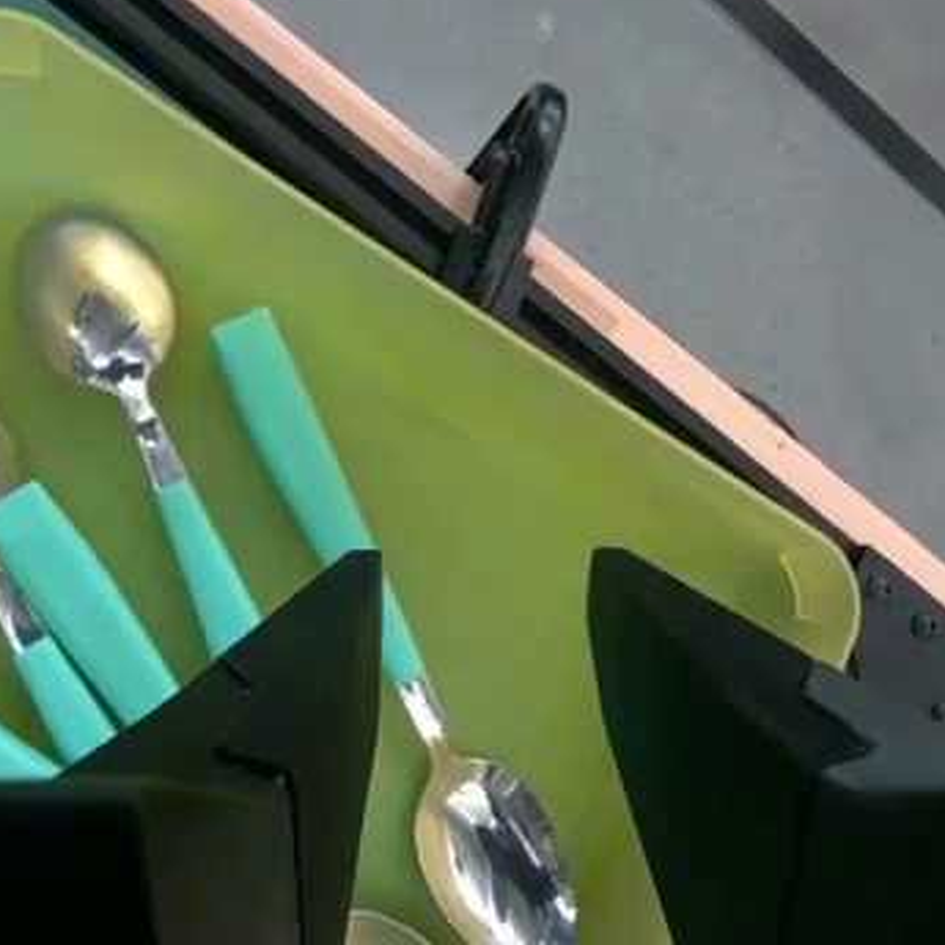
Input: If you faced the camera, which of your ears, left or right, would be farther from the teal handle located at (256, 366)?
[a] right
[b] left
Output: b
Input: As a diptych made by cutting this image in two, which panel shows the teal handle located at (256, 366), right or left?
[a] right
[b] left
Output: b
